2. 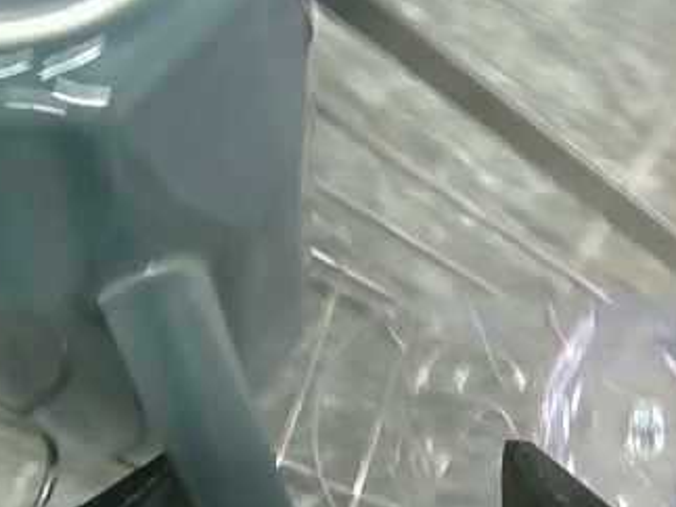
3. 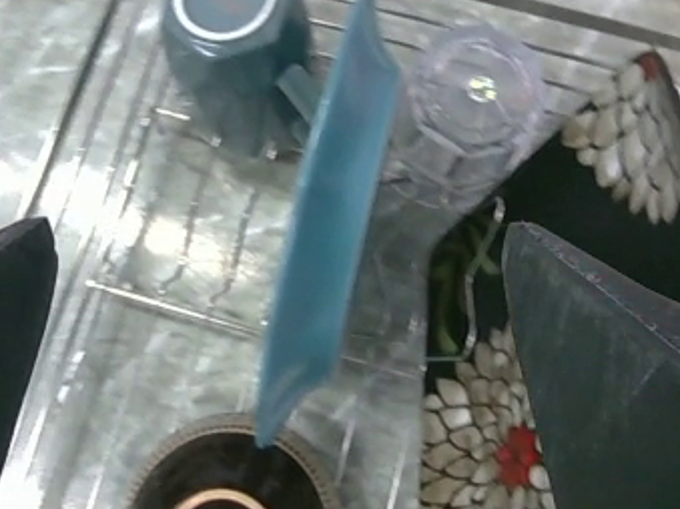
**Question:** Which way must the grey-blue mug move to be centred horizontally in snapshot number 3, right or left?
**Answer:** right

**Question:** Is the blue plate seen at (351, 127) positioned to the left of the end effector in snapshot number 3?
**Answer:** no

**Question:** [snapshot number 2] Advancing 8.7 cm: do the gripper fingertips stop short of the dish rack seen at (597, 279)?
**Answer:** yes

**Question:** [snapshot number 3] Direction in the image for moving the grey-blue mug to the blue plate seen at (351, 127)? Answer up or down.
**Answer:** down

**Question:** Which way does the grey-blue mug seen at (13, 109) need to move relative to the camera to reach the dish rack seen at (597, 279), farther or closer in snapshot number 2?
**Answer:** farther

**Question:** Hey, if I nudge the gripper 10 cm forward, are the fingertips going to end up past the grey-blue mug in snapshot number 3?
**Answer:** no

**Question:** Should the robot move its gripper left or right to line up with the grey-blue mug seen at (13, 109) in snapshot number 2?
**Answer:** left

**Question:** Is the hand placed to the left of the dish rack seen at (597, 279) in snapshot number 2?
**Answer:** yes

